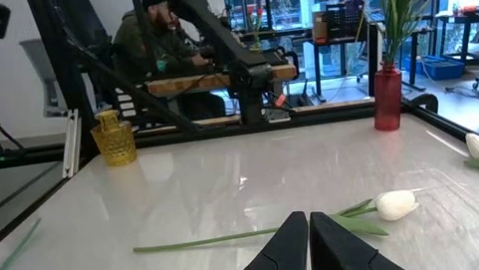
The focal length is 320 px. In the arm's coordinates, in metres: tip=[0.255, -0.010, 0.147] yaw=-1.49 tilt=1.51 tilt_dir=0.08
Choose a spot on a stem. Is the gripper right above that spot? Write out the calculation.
Stem: pixel (168, 247)
Where the gripper would land: below the picture
Offset right in the picture ≈ -0.160 m
Offset up in the picture ≈ 0.215 m
Picture right, in the arm's axes = (cos(yaw), sin(yaw)) = (cos(-1.49), sin(-1.49)) = (0.081, -0.997)
Picture up, in the arm's axes = (-sin(yaw), cos(yaw)) = (0.997, 0.081)
Move = offset right · picture right + offset up · picture up = -0.160 · (0.081, -0.997) + 0.215 · (0.997, 0.081) = (0.201, 0.177) m
New position = tip + move = (0.255, -0.010) + (0.201, 0.177) = (0.456, 0.167) m
Distance to move = √(0.201² + 0.177²) = 0.268 m
Lined up (within 0.02 m)? 0.268 ≥ 0.02, so no
